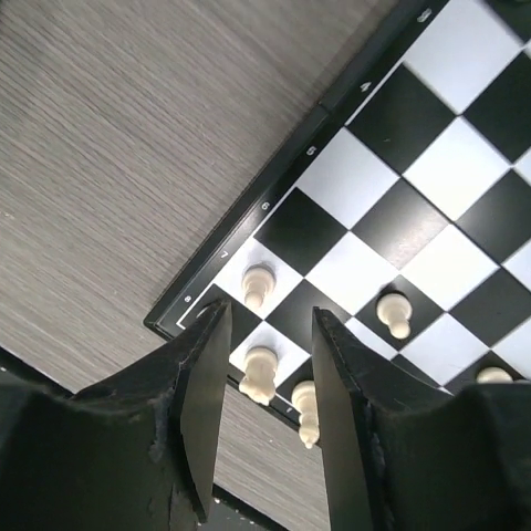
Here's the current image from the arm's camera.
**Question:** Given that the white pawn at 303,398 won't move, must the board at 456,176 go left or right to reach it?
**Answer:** left

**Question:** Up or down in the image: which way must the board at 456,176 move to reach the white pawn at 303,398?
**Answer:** down

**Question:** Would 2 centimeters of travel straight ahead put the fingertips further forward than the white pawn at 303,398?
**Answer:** Yep

